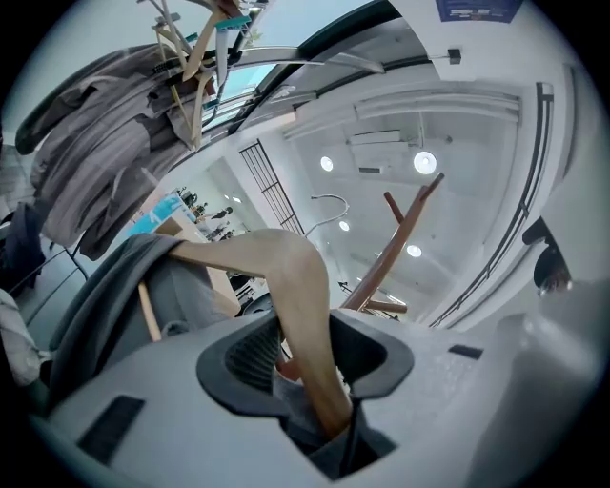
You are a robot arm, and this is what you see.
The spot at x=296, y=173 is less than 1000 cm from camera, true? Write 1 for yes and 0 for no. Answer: 1
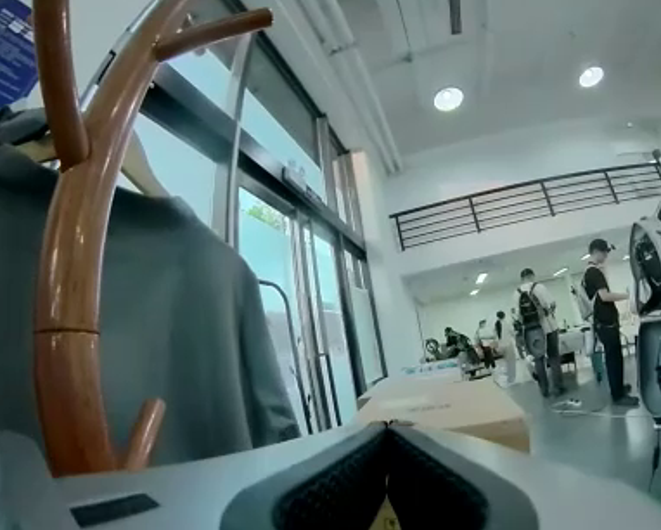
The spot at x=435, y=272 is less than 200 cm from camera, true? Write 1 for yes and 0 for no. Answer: 0
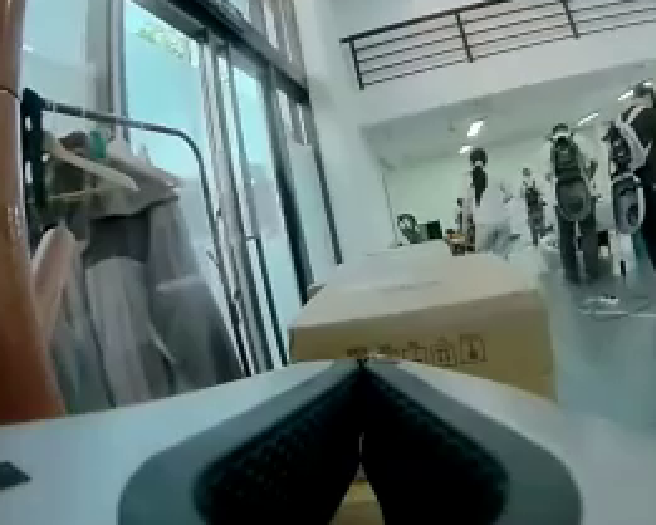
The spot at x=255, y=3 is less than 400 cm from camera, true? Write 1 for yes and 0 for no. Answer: 1
